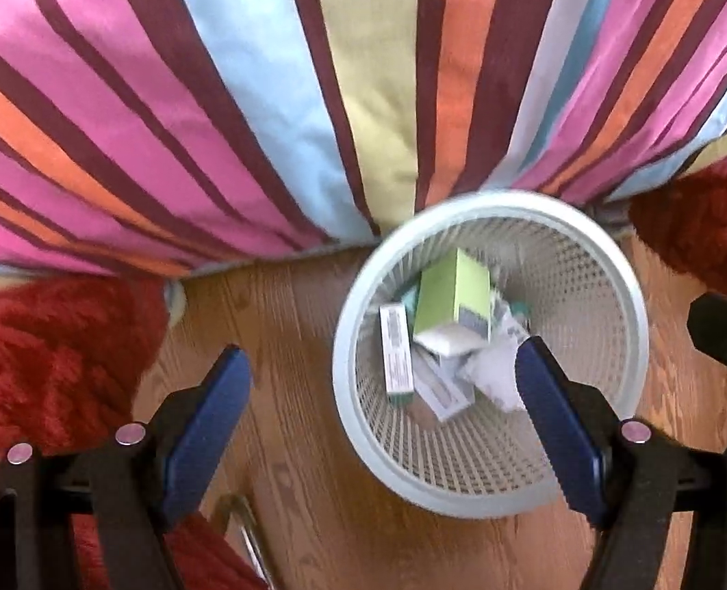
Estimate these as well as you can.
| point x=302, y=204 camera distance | 226 millimeters. |
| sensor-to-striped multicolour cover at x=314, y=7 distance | 102 millimeters. |
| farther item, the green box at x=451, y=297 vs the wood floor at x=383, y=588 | The wood floor. |
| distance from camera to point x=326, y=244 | 375 millimeters. |
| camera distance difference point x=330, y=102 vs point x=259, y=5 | 51 millimeters. |
